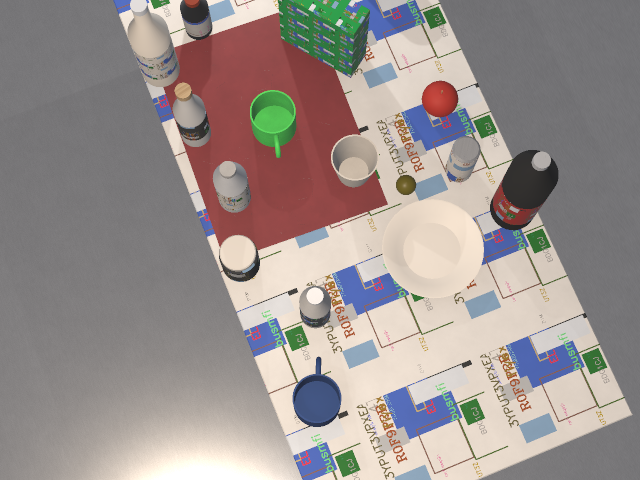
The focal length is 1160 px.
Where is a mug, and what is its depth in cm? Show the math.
Location: (273, 119)
Edges: (273, 90), (273, 146)
Apparent size = 146 - 90 = 56 px
Physical size ≈ 10.9 cm
Depth = focal length · physical size / apparent size = 1160 · 10.9 / 56 = 225.8 cm
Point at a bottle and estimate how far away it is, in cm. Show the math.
Location: (191, 116)
Edges: (175, 119), (205, 109)
Apparent size = √((205 - 175)² + (119 - 109)²) = 32 px
Physical size ≈ 6.0 cm
Depth = focal length · physical size / apparent size = 1160 · 6.0 / 32 = 217.5 cm
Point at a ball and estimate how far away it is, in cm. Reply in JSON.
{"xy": [405, 184], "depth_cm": 224.2}
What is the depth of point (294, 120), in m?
2.239
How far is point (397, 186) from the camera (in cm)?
225.3
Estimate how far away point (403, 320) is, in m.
2.218
